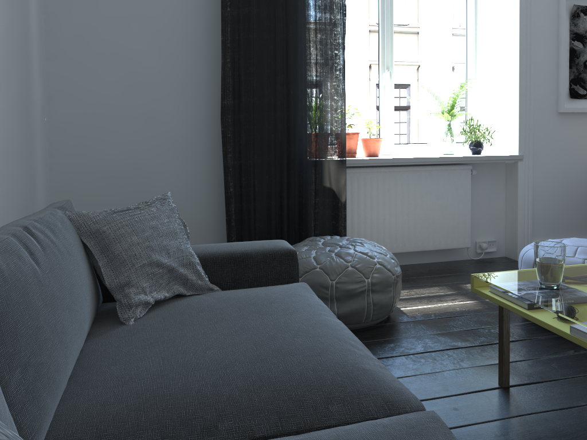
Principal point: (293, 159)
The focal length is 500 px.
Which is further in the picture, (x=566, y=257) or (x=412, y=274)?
(x=412, y=274)

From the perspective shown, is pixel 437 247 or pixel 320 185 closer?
pixel 320 185

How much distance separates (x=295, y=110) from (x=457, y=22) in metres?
1.78

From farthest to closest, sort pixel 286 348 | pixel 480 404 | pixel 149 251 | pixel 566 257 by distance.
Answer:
1. pixel 566 257
2. pixel 480 404
3. pixel 149 251
4. pixel 286 348

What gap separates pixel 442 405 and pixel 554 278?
0.57 meters

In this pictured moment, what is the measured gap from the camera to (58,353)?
3.42 feet

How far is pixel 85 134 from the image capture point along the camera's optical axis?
294cm

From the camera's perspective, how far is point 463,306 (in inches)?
106

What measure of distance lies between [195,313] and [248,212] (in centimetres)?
148

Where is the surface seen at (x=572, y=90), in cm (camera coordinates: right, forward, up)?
(207, 374, 52)

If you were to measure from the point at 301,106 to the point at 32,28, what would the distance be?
154cm

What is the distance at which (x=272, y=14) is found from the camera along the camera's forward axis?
3034 mm

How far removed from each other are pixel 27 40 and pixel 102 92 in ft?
1.68

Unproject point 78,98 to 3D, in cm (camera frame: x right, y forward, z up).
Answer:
(-125, 292, 36)

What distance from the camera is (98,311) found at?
1.62m

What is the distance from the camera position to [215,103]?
123 inches

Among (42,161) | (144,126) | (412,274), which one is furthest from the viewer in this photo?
(412,274)

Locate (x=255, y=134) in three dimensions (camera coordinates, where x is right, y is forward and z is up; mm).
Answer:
(-225, 3021, 153)

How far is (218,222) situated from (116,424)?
2190 millimetres

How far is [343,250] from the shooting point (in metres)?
2.45

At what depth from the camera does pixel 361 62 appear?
3.85 metres

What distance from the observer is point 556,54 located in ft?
12.1

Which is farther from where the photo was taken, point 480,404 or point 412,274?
point 412,274
